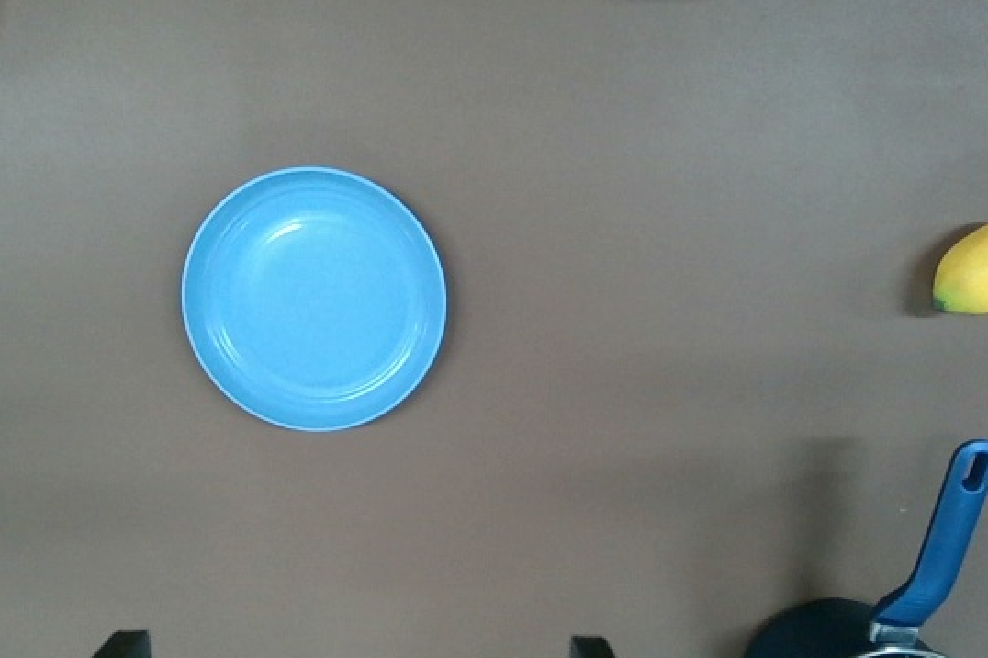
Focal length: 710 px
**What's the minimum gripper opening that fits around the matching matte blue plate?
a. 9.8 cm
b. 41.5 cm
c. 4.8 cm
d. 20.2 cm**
d. 20.2 cm

